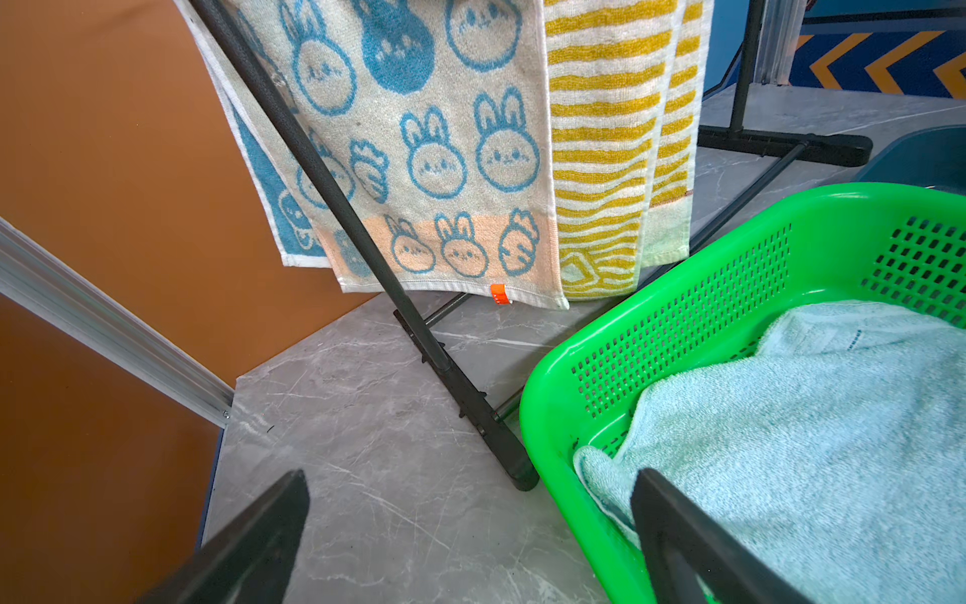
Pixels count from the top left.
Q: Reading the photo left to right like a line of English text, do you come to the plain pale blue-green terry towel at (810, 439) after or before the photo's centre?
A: after
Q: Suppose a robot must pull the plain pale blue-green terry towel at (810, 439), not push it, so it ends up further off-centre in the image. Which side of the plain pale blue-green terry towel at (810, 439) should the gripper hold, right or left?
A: right
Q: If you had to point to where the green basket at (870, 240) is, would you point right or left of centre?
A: right
